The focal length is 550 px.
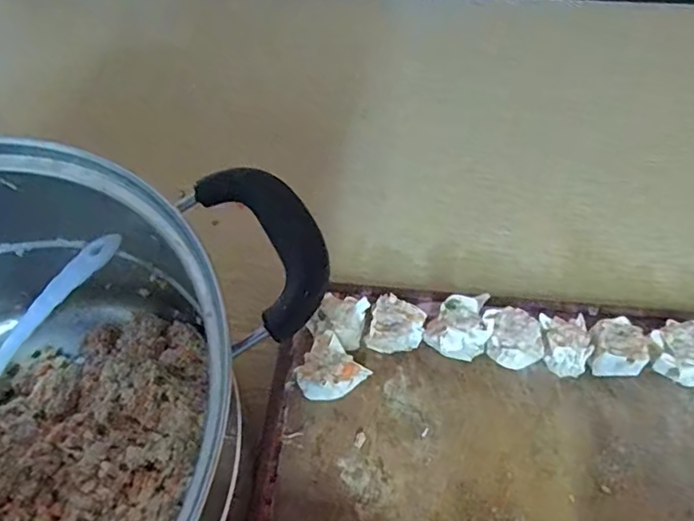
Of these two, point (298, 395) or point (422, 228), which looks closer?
point (298, 395)

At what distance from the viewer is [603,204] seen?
0.435 metres

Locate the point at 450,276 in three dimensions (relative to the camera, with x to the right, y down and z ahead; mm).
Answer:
(75, 12, 397)

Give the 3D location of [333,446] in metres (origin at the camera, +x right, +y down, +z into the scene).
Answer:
(-0.008, 0.107, 0.314)

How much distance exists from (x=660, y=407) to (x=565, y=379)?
5.6cm

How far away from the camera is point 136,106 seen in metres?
0.616

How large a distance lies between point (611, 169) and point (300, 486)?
355 mm

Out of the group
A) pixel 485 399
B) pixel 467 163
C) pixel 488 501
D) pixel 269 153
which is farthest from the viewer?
pixel 269 153

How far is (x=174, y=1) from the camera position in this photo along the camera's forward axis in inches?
22.25

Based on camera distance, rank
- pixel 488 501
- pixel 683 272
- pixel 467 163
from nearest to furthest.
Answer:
pixel 488 501, pixel 683 272, pixel 467 163

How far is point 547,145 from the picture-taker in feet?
1.553

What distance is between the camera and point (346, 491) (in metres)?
0.300

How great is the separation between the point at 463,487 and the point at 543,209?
23.0 centimetres

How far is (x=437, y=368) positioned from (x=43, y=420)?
0.740 feet

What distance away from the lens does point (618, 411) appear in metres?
0.323

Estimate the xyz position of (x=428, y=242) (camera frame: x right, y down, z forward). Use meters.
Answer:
(0.062, -0.014, 0.414)

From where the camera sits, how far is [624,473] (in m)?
0.304

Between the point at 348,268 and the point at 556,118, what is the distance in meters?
0.247

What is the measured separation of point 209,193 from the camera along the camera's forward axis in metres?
0.259

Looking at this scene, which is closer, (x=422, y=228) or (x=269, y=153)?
(x=422, y=228)

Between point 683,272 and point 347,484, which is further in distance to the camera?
point 683,272

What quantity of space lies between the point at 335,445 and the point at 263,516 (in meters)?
0.053

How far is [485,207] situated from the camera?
1.431ft
